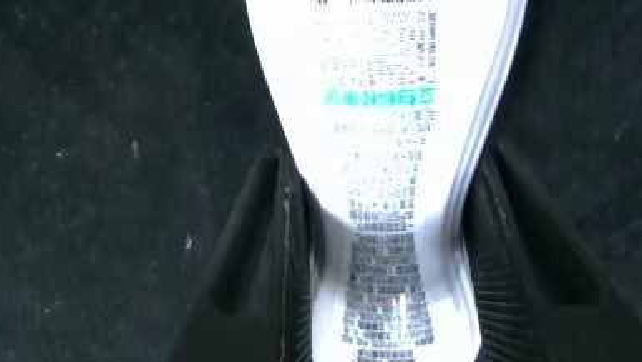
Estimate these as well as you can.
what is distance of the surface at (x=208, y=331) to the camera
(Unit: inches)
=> 3.0 inches.
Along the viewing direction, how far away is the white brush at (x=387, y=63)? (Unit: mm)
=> 89 millimeters.
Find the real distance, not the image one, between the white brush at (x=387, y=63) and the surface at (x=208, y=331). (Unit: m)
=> 0.050 meters.
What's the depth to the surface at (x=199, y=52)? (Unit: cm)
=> 11.3 centimeters.
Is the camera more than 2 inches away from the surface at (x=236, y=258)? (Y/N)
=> Y.
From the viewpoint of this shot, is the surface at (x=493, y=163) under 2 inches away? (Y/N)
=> N.
